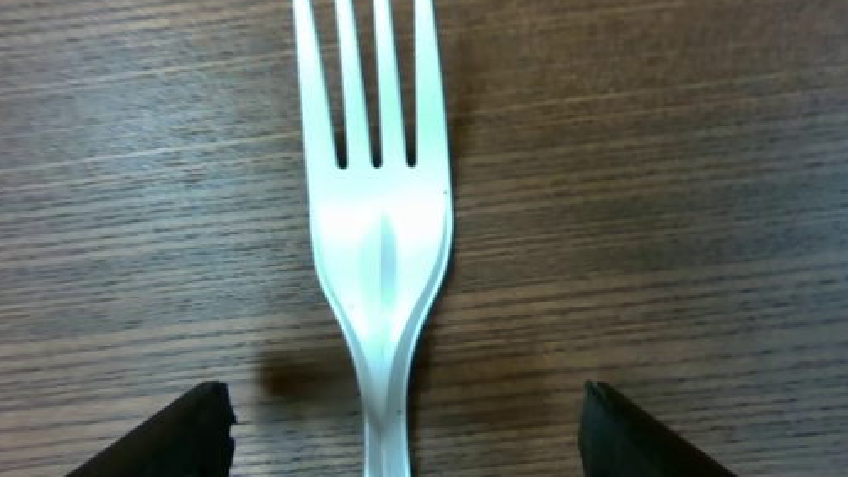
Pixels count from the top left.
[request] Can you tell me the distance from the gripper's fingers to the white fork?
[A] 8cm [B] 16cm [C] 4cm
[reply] C
